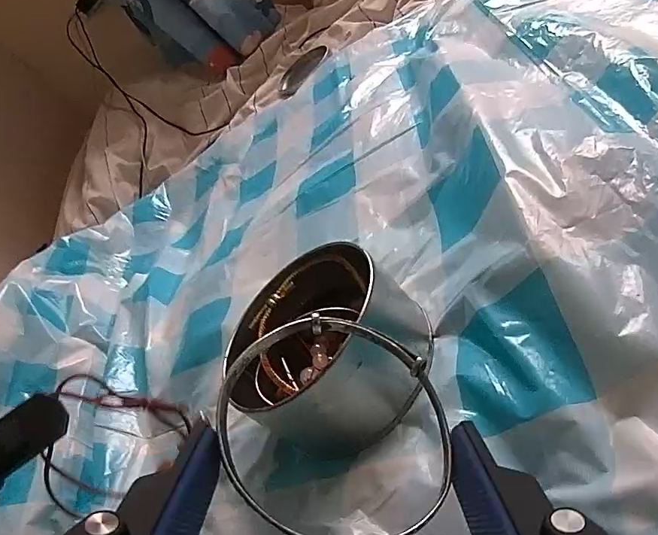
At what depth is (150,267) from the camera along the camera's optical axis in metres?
0.56

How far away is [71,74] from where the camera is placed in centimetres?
106.6

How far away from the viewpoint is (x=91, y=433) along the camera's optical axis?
0.39 meters

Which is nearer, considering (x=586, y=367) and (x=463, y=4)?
(x=586, y=367)

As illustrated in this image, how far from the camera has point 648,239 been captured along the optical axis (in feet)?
0.47

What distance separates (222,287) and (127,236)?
0.34 metres

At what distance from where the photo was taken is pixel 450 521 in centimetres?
14.4

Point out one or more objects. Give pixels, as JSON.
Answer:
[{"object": "shiny silver tin", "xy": [332, 357]}, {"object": "red cord", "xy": [131, 401]}, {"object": "thin silver bangle", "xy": [332, 439]}]

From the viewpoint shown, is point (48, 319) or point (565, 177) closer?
point (565, 177)

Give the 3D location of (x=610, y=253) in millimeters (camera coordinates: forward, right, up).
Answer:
(151, 105, 8)

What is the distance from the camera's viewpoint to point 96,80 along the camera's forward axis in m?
1.07

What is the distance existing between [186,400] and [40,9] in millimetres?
1228

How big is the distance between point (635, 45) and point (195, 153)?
2.372 feet

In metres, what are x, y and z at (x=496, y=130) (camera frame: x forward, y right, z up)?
(0.233, 0.090, 0.076)

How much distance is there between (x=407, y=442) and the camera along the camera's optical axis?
0.18 m

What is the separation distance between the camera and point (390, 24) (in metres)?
0.54

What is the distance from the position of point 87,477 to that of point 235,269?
24.3cm

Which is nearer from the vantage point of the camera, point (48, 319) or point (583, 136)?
point (583, 136)
